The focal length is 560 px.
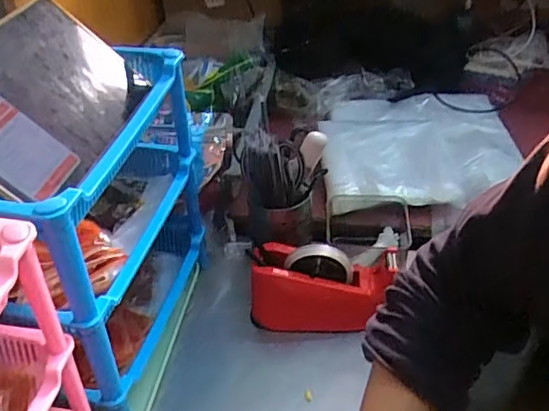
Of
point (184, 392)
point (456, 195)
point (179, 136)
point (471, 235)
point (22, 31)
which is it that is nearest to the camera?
point (471, 235)

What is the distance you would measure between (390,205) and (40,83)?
0.538 metres

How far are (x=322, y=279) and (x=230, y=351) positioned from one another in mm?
154

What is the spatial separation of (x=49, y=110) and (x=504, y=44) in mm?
1041

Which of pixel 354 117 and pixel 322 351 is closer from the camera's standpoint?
pixel 322 351

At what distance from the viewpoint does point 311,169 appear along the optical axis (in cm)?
78.1

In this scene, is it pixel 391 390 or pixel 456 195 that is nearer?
pixel 391 390

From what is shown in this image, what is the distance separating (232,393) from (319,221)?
0.308m

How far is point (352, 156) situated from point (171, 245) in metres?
0.328

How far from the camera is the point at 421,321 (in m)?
0.402

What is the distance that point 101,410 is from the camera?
64.5 centimetres

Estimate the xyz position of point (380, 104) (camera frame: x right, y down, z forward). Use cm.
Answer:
(21.1, -20.0, 111.6)

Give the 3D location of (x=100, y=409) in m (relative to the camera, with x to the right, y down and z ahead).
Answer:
(-0.199, 0.234, 0.644)

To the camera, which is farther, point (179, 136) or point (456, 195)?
point (456, 195)

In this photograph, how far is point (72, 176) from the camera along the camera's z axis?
53.4 centimetres

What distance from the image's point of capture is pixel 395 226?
870 millimetres

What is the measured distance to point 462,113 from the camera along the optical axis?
1.048 metres

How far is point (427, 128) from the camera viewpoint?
39.78 inches

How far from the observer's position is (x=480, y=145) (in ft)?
3.163

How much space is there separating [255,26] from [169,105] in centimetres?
41.8

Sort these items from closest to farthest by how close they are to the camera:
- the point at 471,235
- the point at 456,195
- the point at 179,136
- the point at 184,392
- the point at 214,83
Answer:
the point at 471,235, the point at 184,392, the point at 179,136, the point at 456,195, the point at 214,83

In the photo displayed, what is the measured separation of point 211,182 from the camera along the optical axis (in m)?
0.810

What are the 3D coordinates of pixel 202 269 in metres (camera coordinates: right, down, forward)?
(-0.110, 0.097, 0.850)
